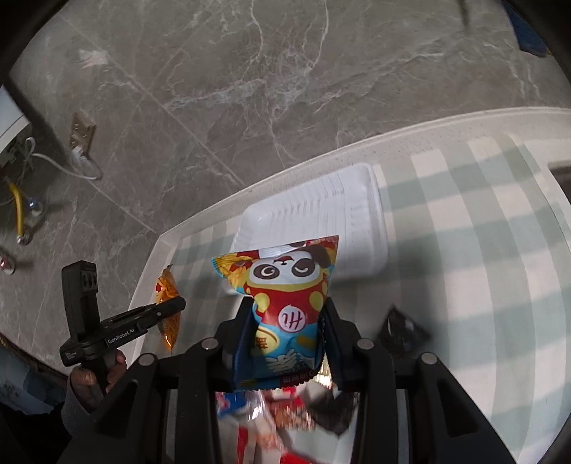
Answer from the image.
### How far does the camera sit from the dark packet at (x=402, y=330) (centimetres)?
It's roughly 17.4cm from the lens.

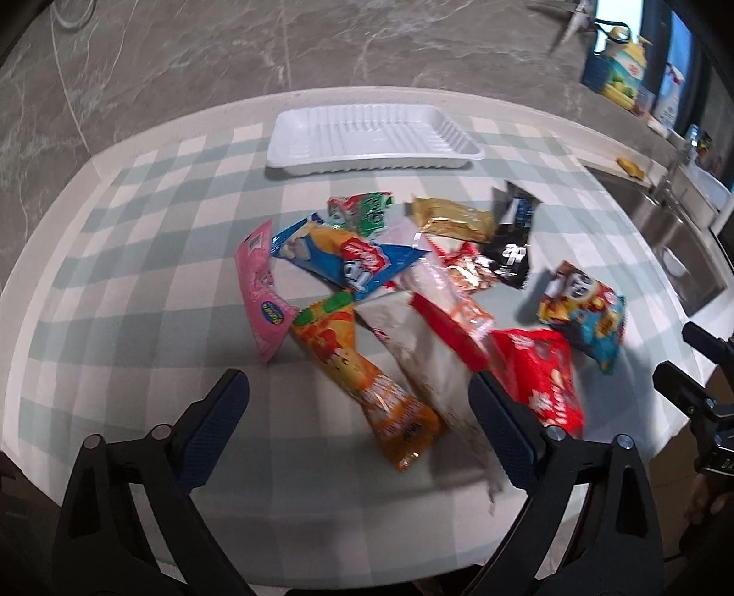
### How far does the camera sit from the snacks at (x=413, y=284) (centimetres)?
It's roughly 24.4cm from the lens.

